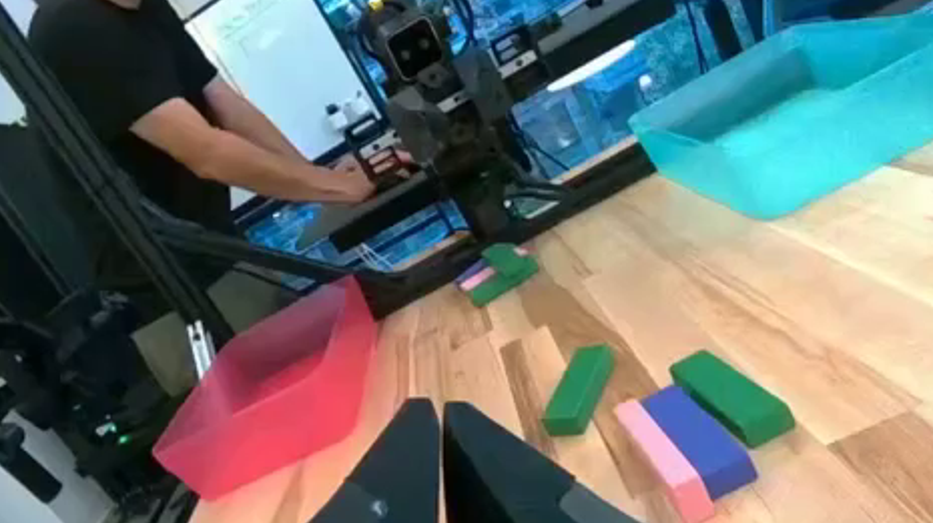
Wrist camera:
In the gripper's forward direction, the gap from the tips to the green block at (741, 403) measures 19.2 cm.
The depth of the blue block at (701, 435) is 31.9 cm.
In the tool frame, the up-or-down offset from the tool line to the blue block at (701, 435) is 11.2 cm down.
The lateral offset of the blue block at (701, 435) from the gripper fingertips is 14.2 cm to the right.
Measured sideways from the fingers, the position of the green block at (741, 403) is 16.4 cm to the right.
